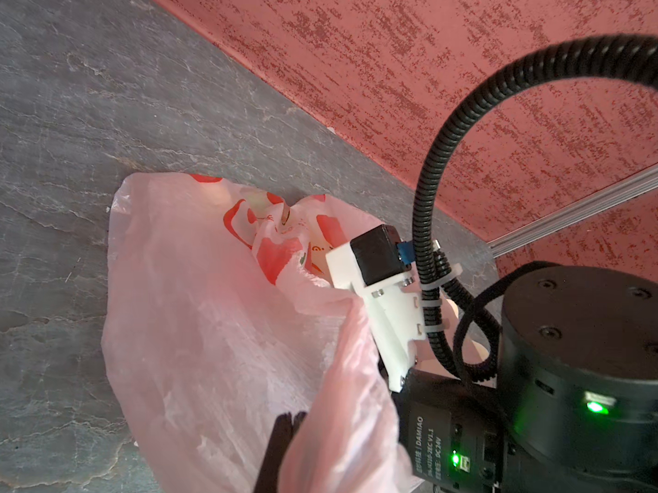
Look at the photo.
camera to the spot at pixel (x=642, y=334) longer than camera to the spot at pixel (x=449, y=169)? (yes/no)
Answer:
no
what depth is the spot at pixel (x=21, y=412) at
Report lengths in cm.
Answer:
20.3 cm
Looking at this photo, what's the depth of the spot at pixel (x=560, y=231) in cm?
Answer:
90.2 cm
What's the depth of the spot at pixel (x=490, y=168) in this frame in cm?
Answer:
77.7 cm
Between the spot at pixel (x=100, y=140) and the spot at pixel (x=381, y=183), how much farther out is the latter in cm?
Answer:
37.5 cm
